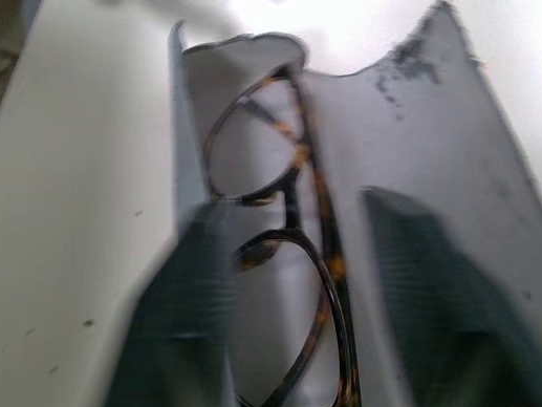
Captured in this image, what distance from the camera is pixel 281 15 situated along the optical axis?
0.695 feet

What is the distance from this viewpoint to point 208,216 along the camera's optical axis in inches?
3.30

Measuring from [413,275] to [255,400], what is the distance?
0.270 ft

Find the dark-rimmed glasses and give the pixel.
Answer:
[287,257]

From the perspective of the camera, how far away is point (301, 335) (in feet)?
0.47

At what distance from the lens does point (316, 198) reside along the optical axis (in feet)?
0.55

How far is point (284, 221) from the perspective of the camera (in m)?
0.16

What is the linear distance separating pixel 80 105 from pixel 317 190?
0.11 meters

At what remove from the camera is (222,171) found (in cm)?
17.0

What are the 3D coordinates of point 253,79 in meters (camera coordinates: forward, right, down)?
(0.191, -0.008, -0.058)

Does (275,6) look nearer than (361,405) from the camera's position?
No

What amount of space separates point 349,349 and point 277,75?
124 millimetres

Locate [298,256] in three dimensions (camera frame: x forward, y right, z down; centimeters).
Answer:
(15.5, 1.0, 1.9)

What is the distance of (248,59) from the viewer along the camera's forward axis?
19.3cm

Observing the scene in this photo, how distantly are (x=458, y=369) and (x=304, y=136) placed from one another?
0.13 meters

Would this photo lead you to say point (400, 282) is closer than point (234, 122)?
Yes

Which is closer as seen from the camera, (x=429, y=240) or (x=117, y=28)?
(x=429, y=240)

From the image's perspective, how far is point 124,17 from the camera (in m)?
0.21
